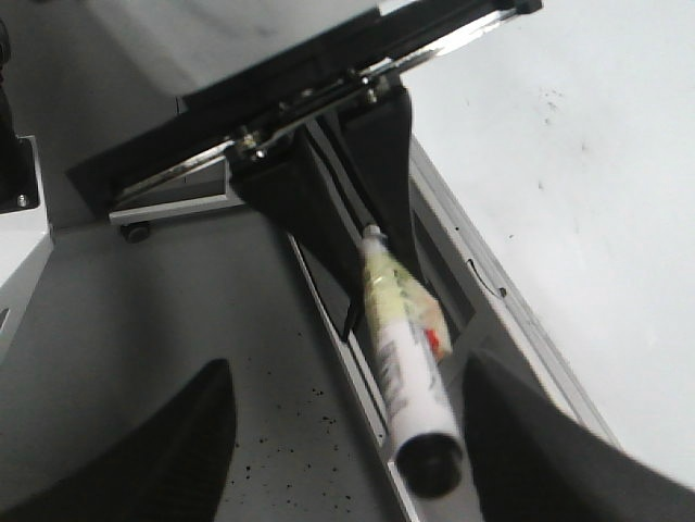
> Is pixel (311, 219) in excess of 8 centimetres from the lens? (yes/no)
Yes.
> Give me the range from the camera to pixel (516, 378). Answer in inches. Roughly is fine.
4 inches.
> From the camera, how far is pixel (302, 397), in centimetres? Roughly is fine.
116 centimetres.
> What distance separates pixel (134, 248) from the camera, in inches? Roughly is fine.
51 inches.
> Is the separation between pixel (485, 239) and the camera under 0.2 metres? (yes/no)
No.
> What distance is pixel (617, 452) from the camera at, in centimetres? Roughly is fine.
7 centimetres.
